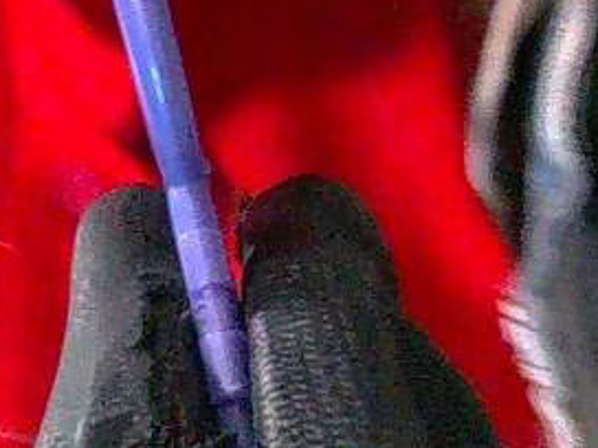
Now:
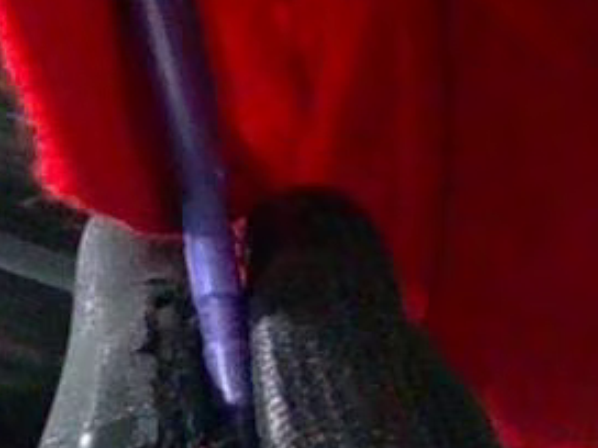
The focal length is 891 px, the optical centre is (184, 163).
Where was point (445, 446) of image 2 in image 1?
on the gripper
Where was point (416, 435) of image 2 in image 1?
on the gripper
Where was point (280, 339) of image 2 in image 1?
on the gripper
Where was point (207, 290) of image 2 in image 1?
moved
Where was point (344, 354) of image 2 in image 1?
on the gripper
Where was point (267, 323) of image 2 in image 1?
on the gripper
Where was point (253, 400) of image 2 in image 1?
on the gripper
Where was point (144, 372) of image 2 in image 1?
on the gripper
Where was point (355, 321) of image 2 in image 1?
on the gripper
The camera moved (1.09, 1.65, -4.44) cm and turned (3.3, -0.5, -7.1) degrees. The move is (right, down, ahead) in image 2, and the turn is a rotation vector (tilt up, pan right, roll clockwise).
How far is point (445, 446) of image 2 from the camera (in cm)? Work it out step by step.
Same point in image 1: it moves with the camera, so can't triangulate
Depth ~ 6.1 cm
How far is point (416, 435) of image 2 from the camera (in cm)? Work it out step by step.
Same point in image 1: it moves with the camera, so can't triangulate
Depth ~ 6.1 cm
